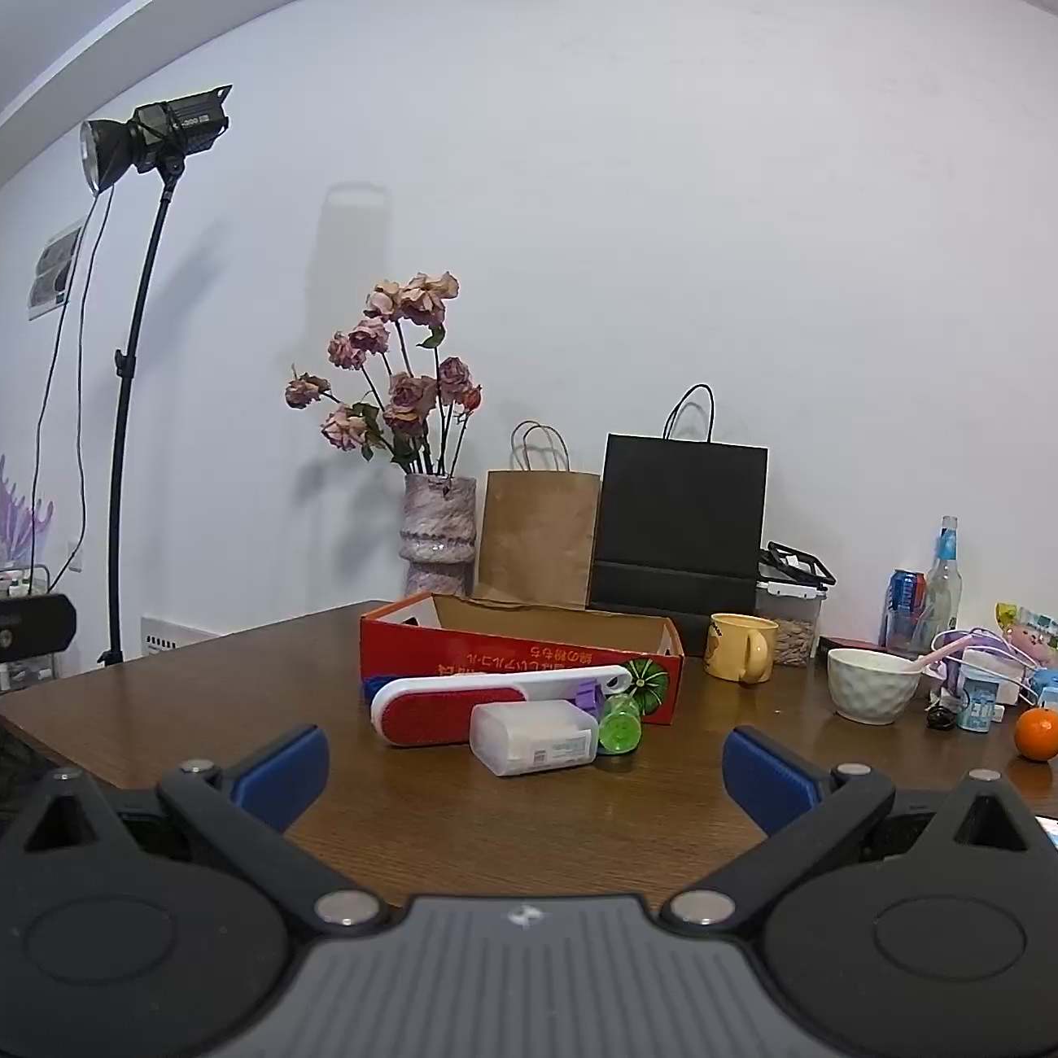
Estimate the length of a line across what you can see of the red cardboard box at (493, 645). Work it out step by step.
Actual size: about 32.6 cm
Opposite edges: (360, 625), (680, 673)
Apparent size = sqrt((680 - 360)^2 + (673 - 625)^2) = 324 px
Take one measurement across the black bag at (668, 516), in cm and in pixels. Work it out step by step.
Actual size: about 25.3 cm
Opposite edges: (598, 510), (762, 525)
Apparent size = sqrt((762 - 598)^2 + (525 - 510)^2) = 165 px
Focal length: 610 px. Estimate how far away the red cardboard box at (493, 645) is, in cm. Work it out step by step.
Depth = focal length * actual size / apparent size = 610 * 32.6 / 324 = 61.4 cm
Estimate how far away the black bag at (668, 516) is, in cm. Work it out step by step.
Depth = focal length * actual size / apparent size = 610 * 25.3 / 165 = 93.5 cm
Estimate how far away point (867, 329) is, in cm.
86.7
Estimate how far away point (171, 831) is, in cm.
7.3
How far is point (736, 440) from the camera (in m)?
0.961
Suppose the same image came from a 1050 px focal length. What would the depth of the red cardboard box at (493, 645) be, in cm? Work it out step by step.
Depth = focal length * actual size / apparent size = 1050 * 32.6 / 324 = 105.6 cm
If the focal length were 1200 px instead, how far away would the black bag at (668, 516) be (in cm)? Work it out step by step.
Depth = focal length * actual size / apparent size = 1200 * 25.3 / 165 = 184.0 cm
